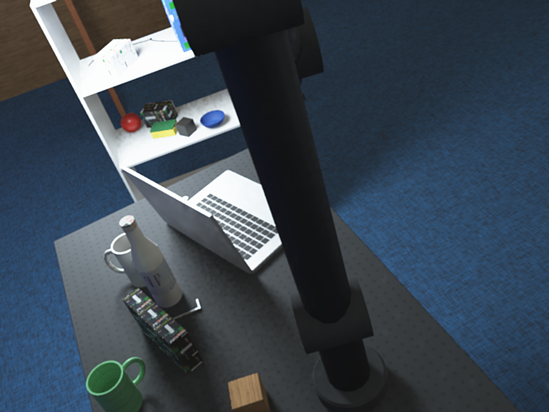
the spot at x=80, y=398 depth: 224.2 centimetres
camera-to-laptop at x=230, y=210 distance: 145.0 centimetres
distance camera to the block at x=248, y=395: 100.2 centimetres
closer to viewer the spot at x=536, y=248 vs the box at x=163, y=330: The box at x=163, y=330
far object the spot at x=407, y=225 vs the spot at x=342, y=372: The spot at x=407, y=225
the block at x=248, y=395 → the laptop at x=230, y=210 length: 54.7 centimetres
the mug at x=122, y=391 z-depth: 105.5 centimetres
